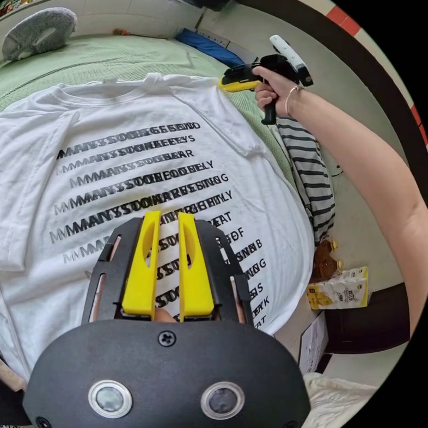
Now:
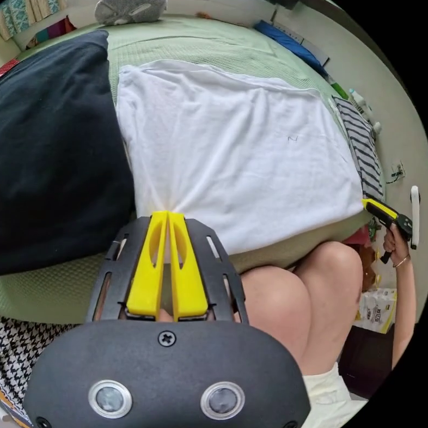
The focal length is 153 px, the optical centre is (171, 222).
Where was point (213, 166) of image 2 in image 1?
hidden
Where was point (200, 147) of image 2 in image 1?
[50, 319]
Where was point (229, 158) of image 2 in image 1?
hidden
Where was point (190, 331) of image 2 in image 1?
on the gripper
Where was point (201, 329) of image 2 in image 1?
on the gripper
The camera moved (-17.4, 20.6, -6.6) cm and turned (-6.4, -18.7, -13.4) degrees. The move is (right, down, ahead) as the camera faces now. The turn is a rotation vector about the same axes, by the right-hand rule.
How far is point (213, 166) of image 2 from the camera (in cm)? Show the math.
Same point in image 1: hidden, so can't triangulate
Depth by eye ≈ 25.1 cm
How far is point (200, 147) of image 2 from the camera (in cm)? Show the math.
Same point in image 1: (50, 319)
Lens distortion: too large to triangulate
Depth by eye ≈ 25.5 cm
